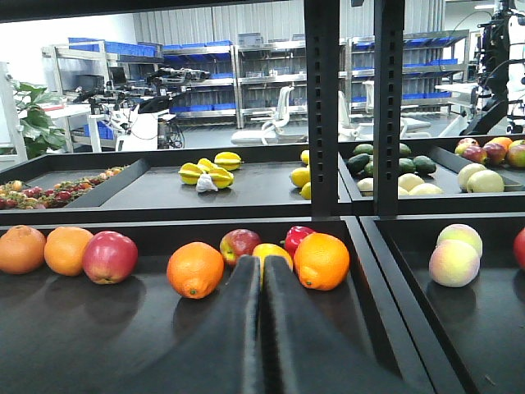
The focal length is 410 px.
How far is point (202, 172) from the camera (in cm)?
135.0
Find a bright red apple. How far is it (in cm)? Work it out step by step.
Position in the image: (110, 258)
Opposite edges: (110, 231), (110, 283)
Size in pixels = 283 - 231 = 52 px
Actual size ~ 9.3 cm
Distance from the camera = focal length * actual size / size in pixels = 410 * 9.3 / 52 = 73.3 cm
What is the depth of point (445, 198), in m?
0.88
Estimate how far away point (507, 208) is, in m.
0.88
